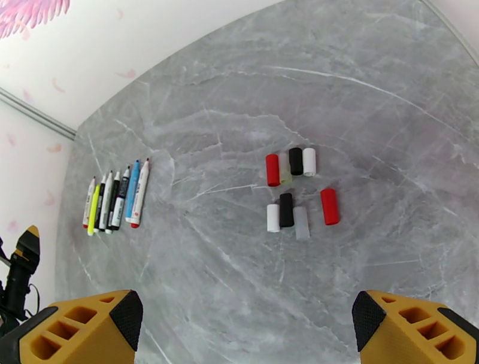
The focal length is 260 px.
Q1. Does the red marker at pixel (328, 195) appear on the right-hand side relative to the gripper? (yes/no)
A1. Yes.

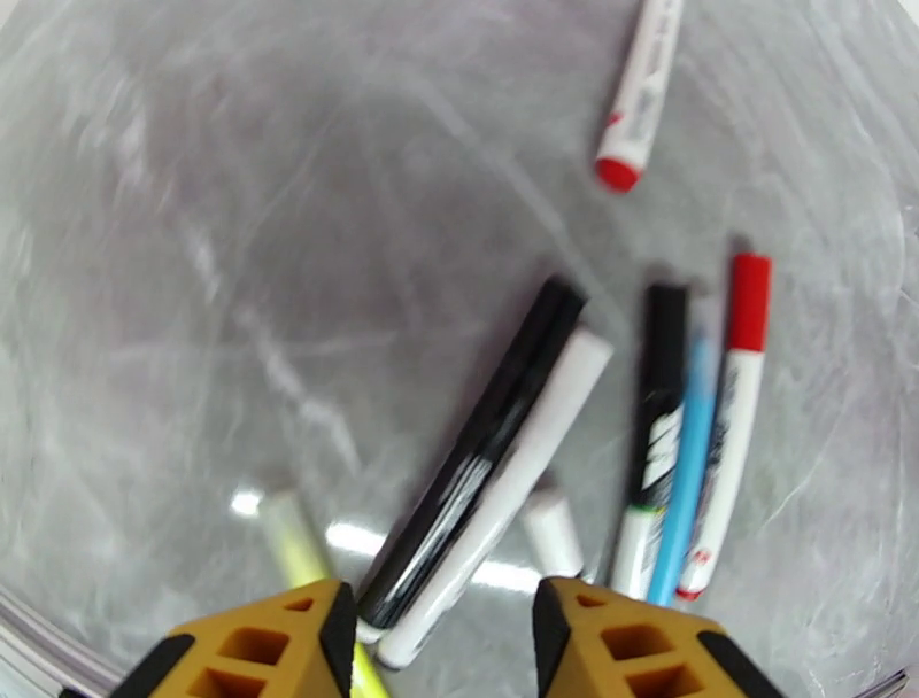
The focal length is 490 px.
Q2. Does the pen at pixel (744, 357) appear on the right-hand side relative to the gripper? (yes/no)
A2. Yes.

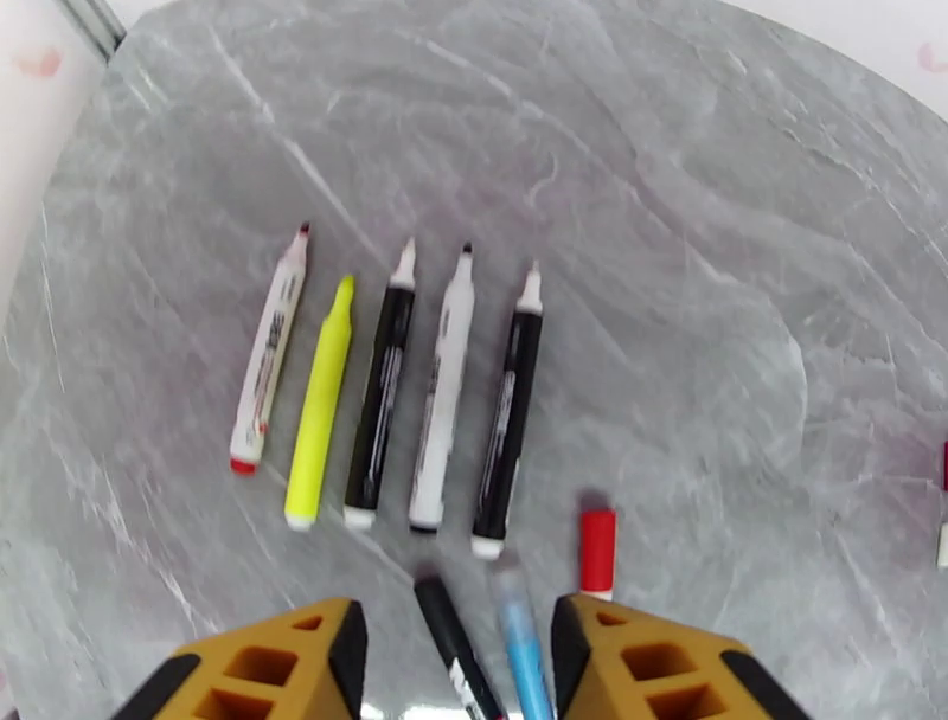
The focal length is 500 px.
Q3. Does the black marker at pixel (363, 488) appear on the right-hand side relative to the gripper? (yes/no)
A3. No.

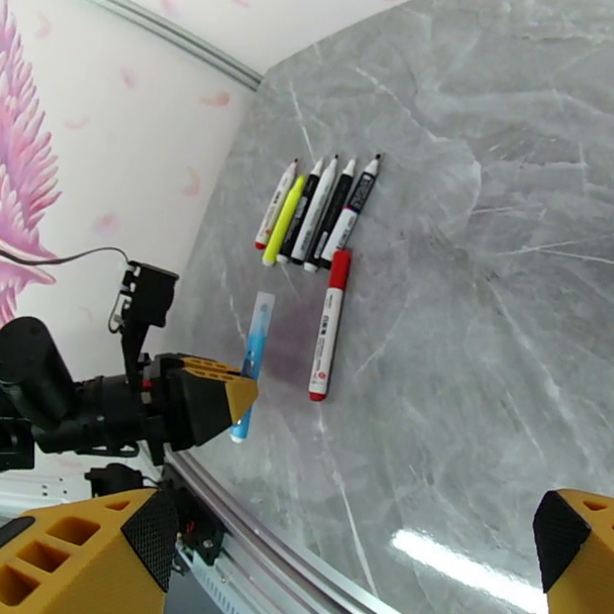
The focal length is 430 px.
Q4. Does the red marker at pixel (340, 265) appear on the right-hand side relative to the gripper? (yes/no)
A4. No.

